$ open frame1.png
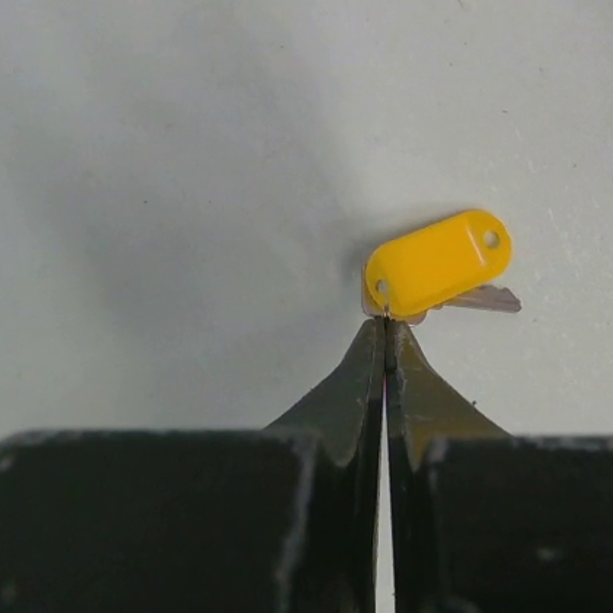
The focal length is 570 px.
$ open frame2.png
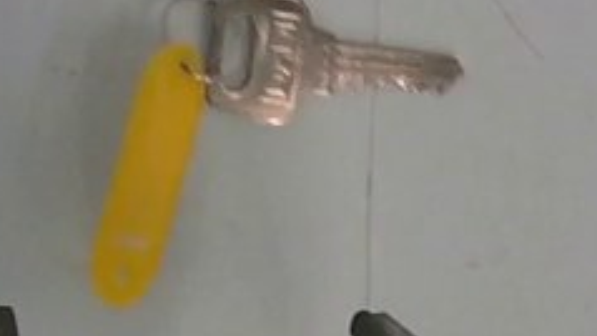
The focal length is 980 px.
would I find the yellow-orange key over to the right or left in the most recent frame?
left
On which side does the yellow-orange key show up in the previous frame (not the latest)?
right
